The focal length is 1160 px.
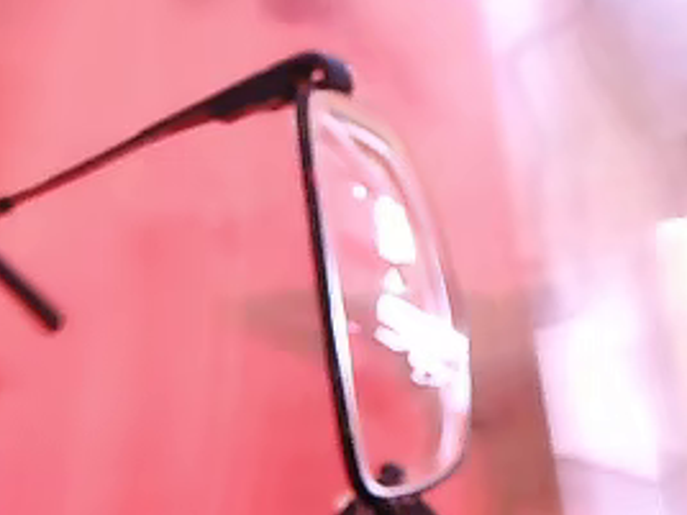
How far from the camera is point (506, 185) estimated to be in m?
0.54

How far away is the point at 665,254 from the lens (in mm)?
565

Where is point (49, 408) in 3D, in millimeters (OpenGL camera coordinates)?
(-90, -47, -356)

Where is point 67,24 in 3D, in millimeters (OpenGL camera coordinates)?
(-113, 96, -479)

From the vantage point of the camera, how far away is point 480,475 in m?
0.42

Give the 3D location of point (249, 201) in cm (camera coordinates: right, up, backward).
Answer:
(-3.7, 2.2, -45.8)

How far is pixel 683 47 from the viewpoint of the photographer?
2.18 metres

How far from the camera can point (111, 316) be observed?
0.39 m

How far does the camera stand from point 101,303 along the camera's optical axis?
1.286ft

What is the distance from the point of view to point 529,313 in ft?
1.60

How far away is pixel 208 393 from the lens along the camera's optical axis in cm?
38.7

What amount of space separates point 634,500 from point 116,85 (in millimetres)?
262

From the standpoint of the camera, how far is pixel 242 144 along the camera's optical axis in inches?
18.86

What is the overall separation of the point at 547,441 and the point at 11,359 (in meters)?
0.20
